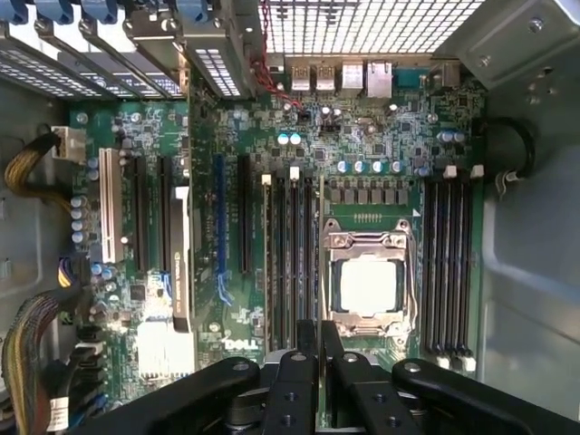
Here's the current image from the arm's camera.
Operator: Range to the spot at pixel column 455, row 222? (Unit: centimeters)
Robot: I'd say 27.6 cm.
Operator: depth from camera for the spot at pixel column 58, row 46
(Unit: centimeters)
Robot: It's roughly 17.7 cm from the lens.
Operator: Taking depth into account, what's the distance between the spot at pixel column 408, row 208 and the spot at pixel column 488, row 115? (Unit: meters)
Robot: Roughly 0.093 m.
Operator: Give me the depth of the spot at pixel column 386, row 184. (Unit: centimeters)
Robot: Roughly 27.6 cm.
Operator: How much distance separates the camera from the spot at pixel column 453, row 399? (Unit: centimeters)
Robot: Around 8.7 cm.
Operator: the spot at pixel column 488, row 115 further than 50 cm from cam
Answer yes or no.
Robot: No.
